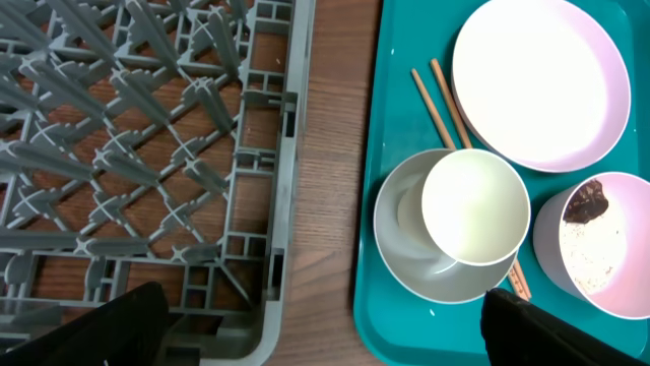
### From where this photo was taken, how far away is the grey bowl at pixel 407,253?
0.283m

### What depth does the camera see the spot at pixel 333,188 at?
0.299m

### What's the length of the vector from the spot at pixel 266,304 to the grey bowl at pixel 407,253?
0.143m

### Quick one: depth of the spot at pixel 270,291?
0.187m

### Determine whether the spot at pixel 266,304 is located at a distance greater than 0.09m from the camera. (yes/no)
yes

